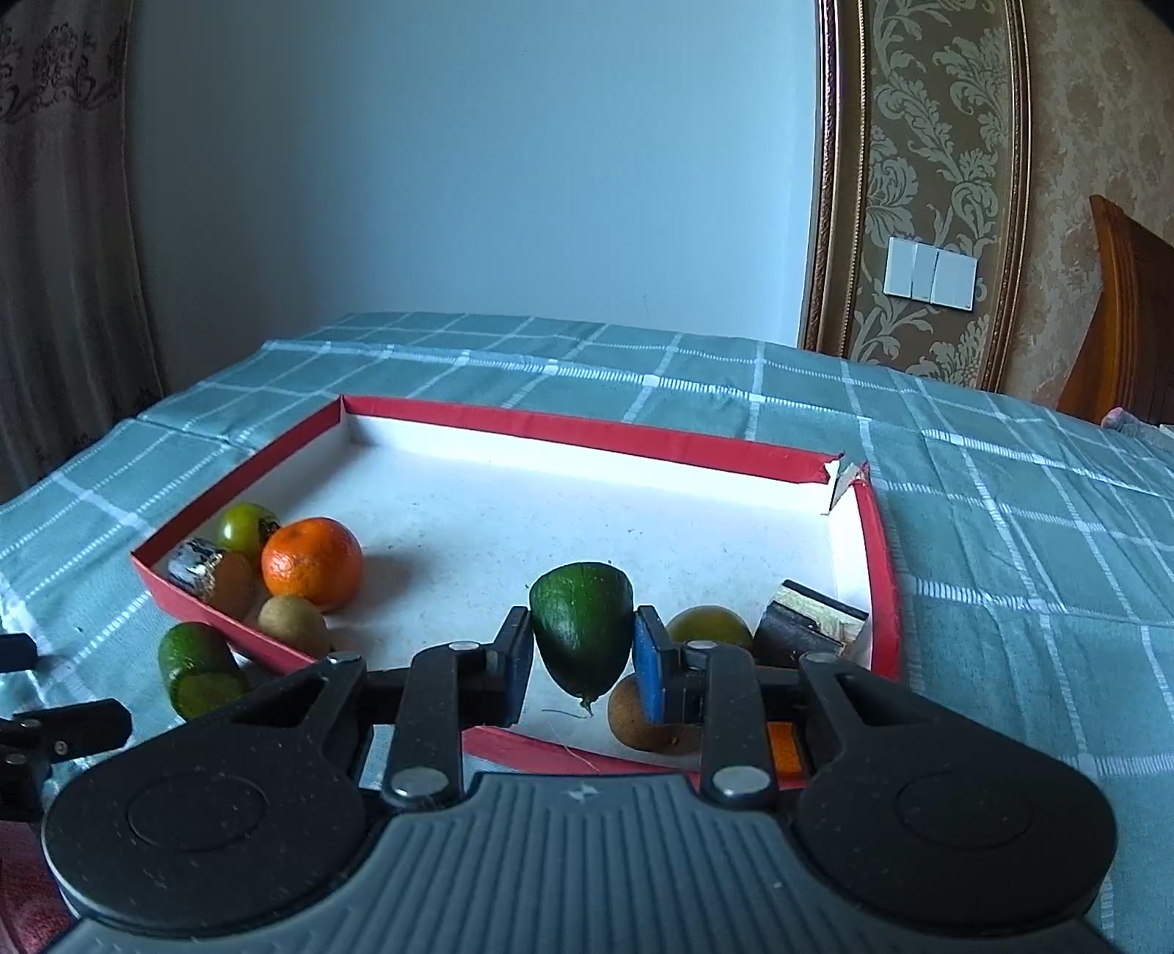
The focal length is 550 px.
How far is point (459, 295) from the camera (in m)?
0.824
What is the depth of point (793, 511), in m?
0.281
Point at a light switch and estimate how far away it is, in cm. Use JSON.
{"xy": [955, 273], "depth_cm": 65.7}
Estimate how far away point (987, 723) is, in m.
0.160
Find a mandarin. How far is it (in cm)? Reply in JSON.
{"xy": [312, 558], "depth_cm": 20.2}
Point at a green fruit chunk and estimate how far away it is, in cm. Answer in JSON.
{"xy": [585, 621], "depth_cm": 12.8}
